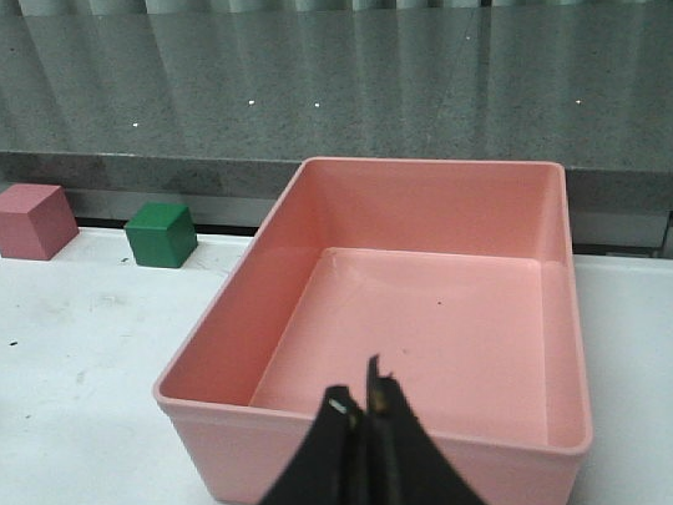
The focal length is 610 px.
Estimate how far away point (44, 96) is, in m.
0.835
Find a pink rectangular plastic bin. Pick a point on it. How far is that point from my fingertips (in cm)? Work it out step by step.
Where the fingertips would meet: at (368, 430), depth ~ 11.7 cm
Pink rectangular plastic bin: at (433, 264), depth ~ 59.9 cm
Ahead = object depth - fingertip depth = 59.9 - 11.7 = 48.2 cm
Right of the fingertips ~ 7.6 cm
Down from the fingertips ~ -2.9 cm
Total distance = sqrt(ahead**2 + right**2 + down**2) = sqrt(48.2**2 + 7.6**2 + (-2.9)**2) = 48.9 cm
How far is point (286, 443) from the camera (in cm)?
34.3
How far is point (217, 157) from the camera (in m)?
0.629
